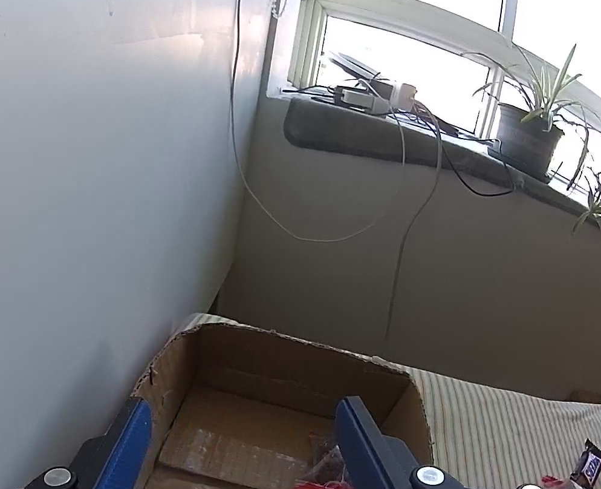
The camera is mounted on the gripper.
When the surface at (469, 479) and the surface at (345, 117) are compared by camera distance, the farther is the surface at (345, 117).
Of the surface at (238, 363) and the surface at (464, 72), the one farther from the camera is the surface at (464, 72).
In this image, the depth of the surface at (360, 459) is roughly three inches.
